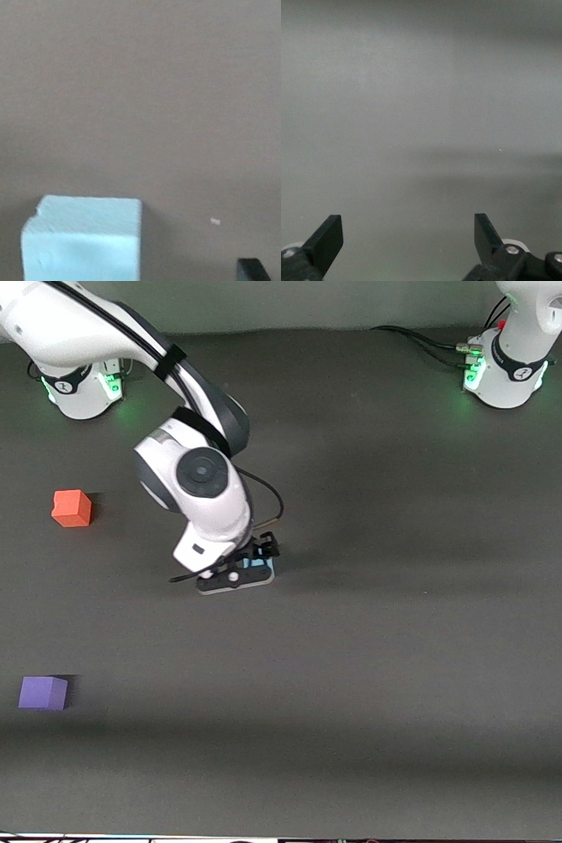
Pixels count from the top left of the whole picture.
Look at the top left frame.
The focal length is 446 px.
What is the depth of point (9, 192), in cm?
27.5
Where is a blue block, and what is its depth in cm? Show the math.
Location: (82, 273)
Edges: (23, 272), (139, 276)
Apparent size = sqrt((139 - 23)^2 + (276 - 272)^2) = 116 px
True size: about 5.7 cm
Distance from the camera = focal length * true size / apparent size = 446 * 5.7 / 116 = 21.9 cm
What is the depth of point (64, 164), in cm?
27.2
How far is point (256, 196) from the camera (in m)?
0.27
